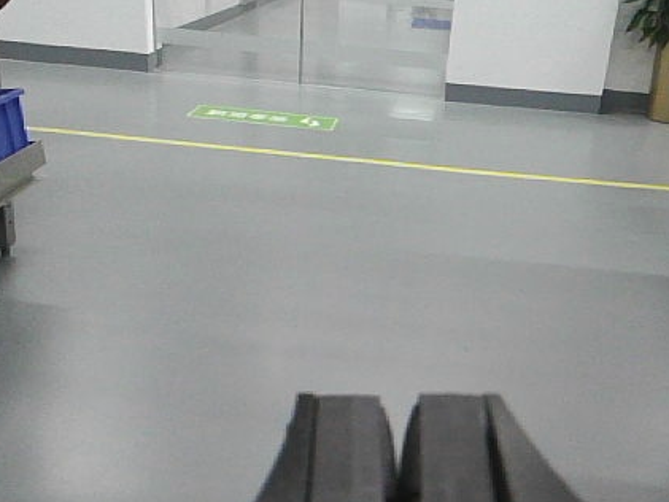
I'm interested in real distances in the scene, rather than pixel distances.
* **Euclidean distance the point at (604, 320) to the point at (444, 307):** 0.4 meters
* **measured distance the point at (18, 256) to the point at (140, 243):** 0.4 meters
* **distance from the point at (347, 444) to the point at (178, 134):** 3.8 meters
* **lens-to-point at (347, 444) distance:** 0.1 meters
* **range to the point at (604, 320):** 2.1 meters
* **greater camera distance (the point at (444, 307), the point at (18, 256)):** the point at (18, 256)
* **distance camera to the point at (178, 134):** 3.8 meters
